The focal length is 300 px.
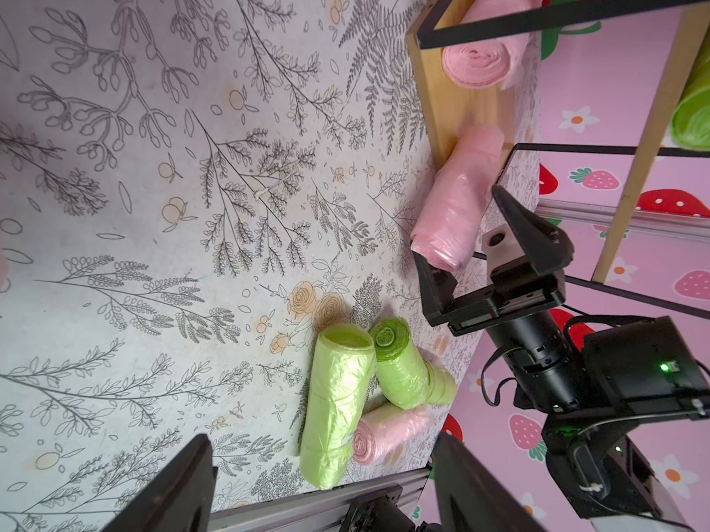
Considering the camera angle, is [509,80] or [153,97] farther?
[509,80]

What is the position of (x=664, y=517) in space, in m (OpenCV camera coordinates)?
(0.248, 0.190, 0.257)

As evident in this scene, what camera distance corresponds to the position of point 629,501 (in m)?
0.26

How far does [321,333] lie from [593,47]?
601 mm

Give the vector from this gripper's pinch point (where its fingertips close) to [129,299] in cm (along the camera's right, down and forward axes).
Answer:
(-10.8, -3.8, 5.0)

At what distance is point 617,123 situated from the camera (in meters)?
0.59

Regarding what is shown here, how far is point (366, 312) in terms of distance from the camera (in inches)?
12.53

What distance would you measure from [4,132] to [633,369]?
383mm

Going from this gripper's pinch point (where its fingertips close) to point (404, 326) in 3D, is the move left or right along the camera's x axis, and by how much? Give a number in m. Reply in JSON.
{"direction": "right", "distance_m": 0.059}

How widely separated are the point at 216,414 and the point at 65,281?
12.8 centimetres

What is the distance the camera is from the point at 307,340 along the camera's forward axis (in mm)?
259

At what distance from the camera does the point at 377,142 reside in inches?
10.35

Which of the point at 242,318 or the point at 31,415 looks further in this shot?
the point at 242,318

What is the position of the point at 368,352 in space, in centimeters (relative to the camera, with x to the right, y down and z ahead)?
(1.1, 7.0, 25.7)

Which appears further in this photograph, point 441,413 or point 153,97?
point 441,413

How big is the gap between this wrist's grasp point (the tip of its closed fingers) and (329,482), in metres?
0.22

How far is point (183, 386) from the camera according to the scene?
0.18 m

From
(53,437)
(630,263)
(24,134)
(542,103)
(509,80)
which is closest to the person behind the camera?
(24,134)

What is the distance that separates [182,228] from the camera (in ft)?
0.51

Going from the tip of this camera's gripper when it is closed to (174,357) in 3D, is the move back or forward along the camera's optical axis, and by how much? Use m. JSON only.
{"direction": "forward", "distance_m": 0.076}

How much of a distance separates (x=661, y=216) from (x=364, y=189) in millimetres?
789

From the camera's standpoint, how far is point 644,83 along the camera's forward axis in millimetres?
525

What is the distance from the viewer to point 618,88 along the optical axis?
1.783ft

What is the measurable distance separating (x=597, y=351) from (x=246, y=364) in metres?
0.28

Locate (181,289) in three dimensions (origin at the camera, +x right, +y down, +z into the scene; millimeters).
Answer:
(-100, 13, 163)

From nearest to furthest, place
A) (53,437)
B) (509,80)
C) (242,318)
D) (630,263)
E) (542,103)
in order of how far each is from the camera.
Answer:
(53,437)
(242,318)
(509,80)
(542,103)
(630,263)

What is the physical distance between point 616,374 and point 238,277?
29.2cm
